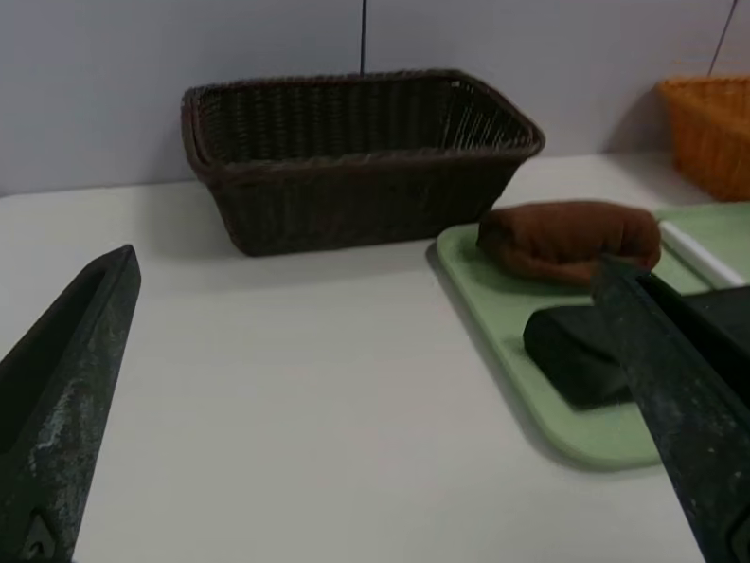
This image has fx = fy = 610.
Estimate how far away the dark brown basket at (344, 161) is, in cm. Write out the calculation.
Real span ≈ 28.1 cm
Edges: (196, 173), (544, 140)
Span in the image = √((544 − 196)² + (173 − 140)²) = 350 px
Depth = focal length × real span ÷ span in the image = 610 × 28.1 ÷ 350 = 49.0 cm
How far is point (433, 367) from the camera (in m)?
0.424
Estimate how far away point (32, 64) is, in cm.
56.9
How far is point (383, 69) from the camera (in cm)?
62.3
